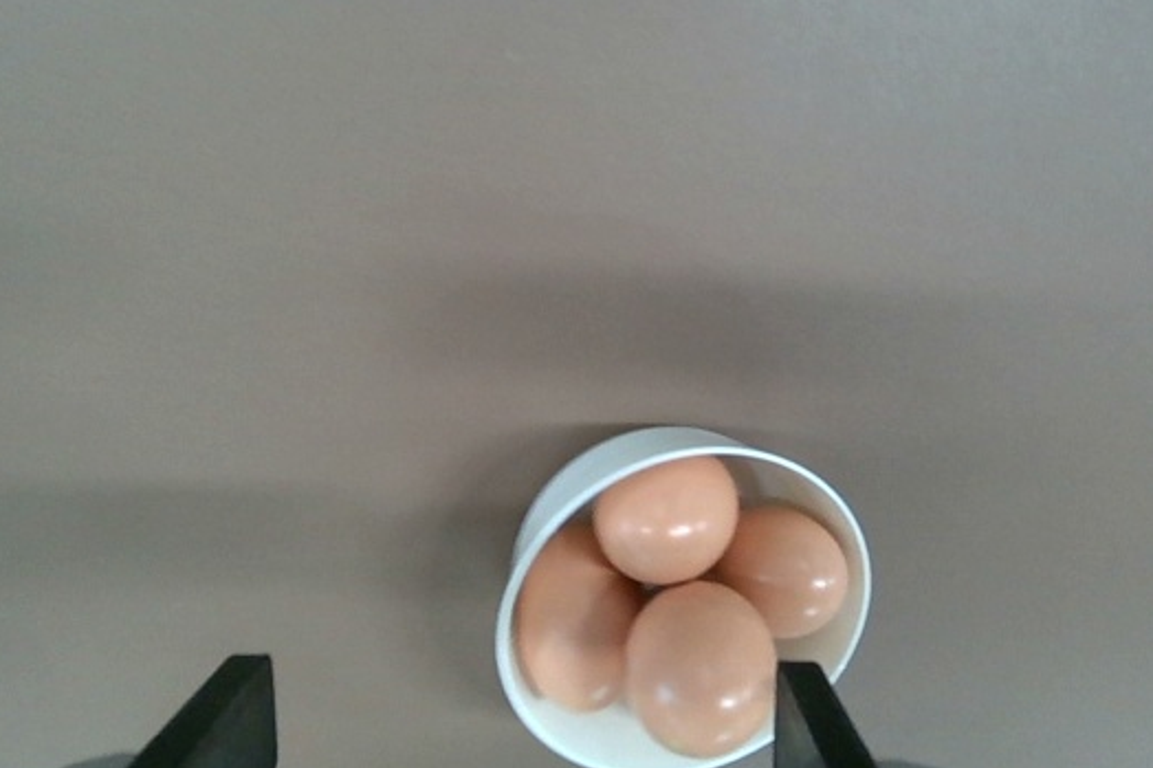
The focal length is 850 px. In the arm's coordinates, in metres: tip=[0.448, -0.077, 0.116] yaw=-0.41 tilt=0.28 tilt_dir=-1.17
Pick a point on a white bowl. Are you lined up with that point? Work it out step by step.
White bowl: pixel (562, 498)
Going straight down, the gripper lands at: (474, 442)
Gap right in the picture ≈ 0.023 m
Gap up in the picture ≈ -0.008 m
Picture right, in the arm's axes = (cos(yaw), sin(yaw)) = (cos(-0.41), sin(-0.41)) = (0.917, -0.399)
Picture up, in the arm's axes = (-sin(yaw), cos(yaw)) = (0.399, 0.917)
Move = gap right · picture right + gap up · picture up = 0.023 · (0.917, -0.399) + (-0.008) · (0.399, 0.917) = (0.018, -0.017) m
New position = tip + move = (0.448, -0.077) + (0.018, -0.017) = (0.466, -0.094) m
Distance to move = √(0.018² + (-0.017)²) = 0.025 m
Lined up (within 0.02 m)? 0.025 ≥ 0.02, so no
